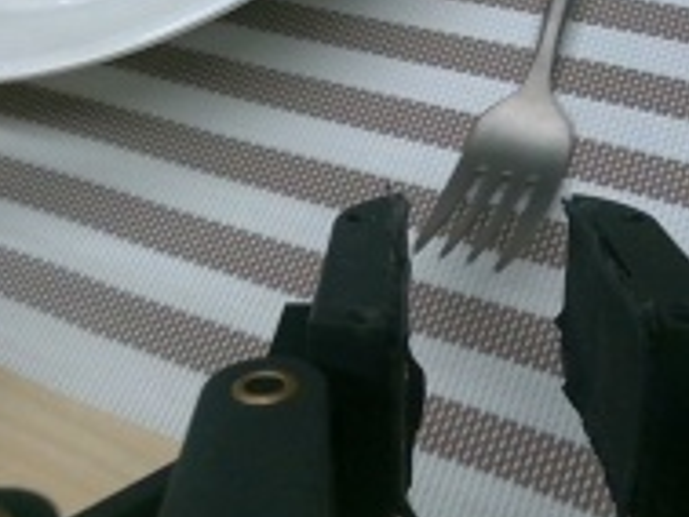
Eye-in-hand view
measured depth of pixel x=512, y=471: 15.1 centimeters
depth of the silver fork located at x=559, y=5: 19.2 centimeters
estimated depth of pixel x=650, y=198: 16.9 centimeters
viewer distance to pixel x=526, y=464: 15.1 centimeters
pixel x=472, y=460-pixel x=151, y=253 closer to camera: pixel x=472, y=460
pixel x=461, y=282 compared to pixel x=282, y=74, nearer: pixel x=461, y=282
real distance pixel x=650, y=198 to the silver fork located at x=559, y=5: 5.7 centimeters
